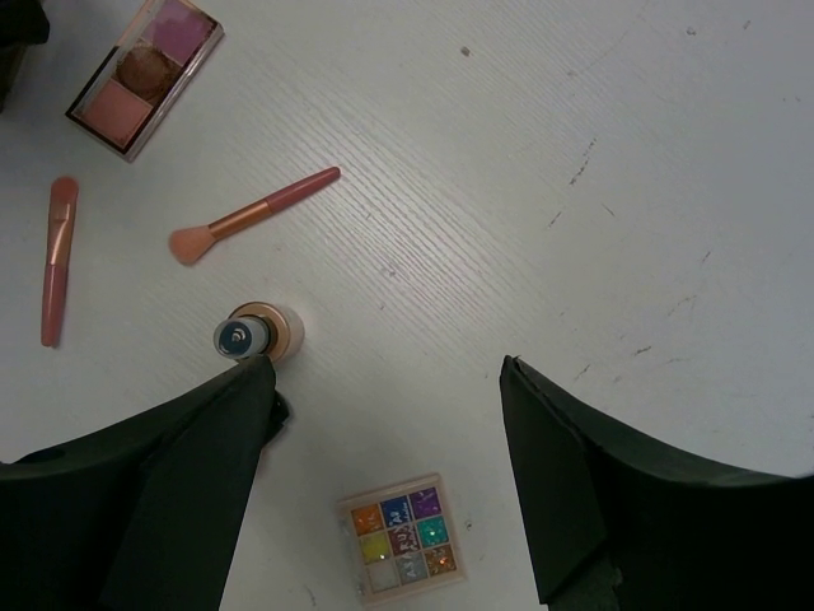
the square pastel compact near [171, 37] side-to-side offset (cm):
left 14.8
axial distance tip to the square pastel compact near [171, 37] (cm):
25.5
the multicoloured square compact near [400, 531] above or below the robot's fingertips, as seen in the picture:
below
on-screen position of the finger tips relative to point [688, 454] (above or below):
above
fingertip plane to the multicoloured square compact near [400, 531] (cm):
1.2
